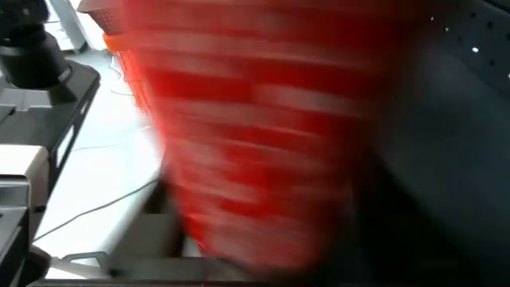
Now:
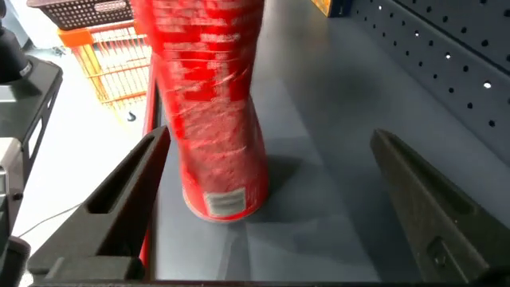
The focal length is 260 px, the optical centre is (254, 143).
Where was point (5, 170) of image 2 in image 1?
[28, 180]
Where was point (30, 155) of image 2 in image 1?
[58, 164]
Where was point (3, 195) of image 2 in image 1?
[23, 208]
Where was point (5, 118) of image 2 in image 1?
[38, 124]
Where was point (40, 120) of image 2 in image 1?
[71, 127]
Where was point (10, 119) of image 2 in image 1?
[43, 125]
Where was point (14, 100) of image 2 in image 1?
[50, 105]
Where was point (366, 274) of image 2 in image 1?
out of view
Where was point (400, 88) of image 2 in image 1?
[504, 124]
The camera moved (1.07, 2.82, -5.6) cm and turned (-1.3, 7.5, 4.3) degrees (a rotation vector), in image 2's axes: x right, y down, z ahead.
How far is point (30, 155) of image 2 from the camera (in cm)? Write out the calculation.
In image 1: (58, 164)
Lens distortion: small
Without the rotation = (58, 164) rotated by (1.3, -7.5, -4.3) degrees = (1, 178)
Parallax in x = 1 − 30 = -29 px
Pixels from centre = 1 − 254 = -253 px
Depth = (focal length × move right − pixels from centre × move ahead) / parallax = (260 × 1.07 − (-253) × (-5.6)) / (-29) = (278.2 − 1416.8) / (-29) = -1138.6 / (-29) = 39.3 cm
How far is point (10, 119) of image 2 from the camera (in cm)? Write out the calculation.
In image 1: (43, 125)
Lens distortion: small
Without the rotation = (43, 125) rotated by (1.3, -7.5, -4.3) degrees = (-22, 136)
Parallax in x = -22 − 10 = -32 px
Pixels from centre = -22 − 254 = -276 px
Depth = (focal length × move right − pixels from centre × move ahead) / parallax = (260 × 1.07 − (-276) × (-5.6)) / (-32) = (278.2 − 1545.6) / (-32) = -1267.4 / (-32) = 39.6 cm
